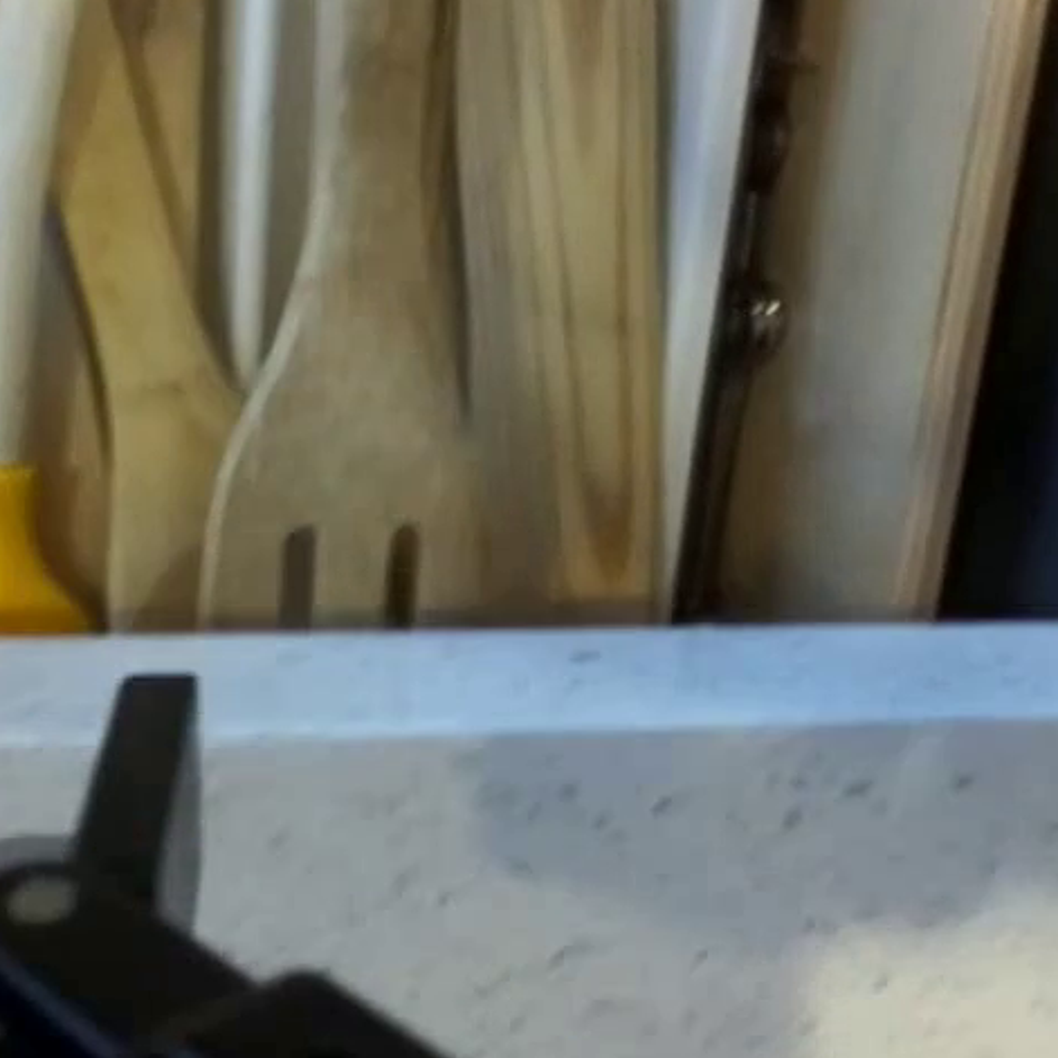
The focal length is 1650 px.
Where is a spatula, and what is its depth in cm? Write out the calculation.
Position in the image: (555, 93)
Endpoints: (459, 184), (657, 180)
Span in the image = √((657 - 459)² + (184 - 180)²) = 198 px
Real span ≈ 4.2 cm
Depth = focal length · real span / span in the image = 1650 · 4.2 / 198 = 35.0 cm
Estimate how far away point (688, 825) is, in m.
0.25
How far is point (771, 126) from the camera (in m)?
0.36
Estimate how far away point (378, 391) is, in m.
0.30
